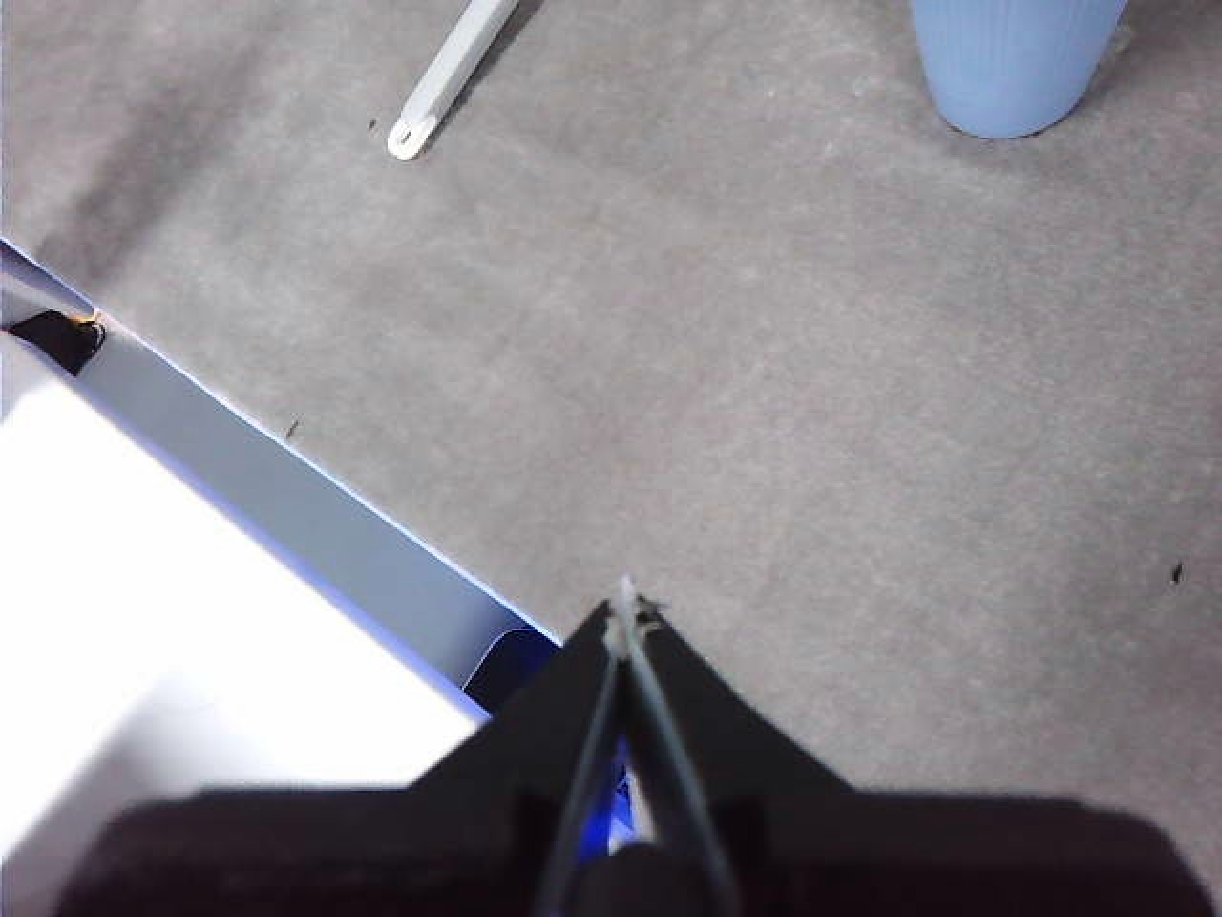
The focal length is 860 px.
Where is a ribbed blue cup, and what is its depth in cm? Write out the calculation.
Position in the image: (1012, 65)
Edge pixels: (925, 68), (1095, 68)
Size in pixels = 1095 − 925 = 170 px
True size ≈ 5.6 cm
Depth = focal length × true size ÷ size in pixels = 860 × 5.6 ÷ 170 = 28.3 cm
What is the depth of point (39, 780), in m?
0.39
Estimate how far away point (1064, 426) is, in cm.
29.1
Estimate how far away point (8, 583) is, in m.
0.43
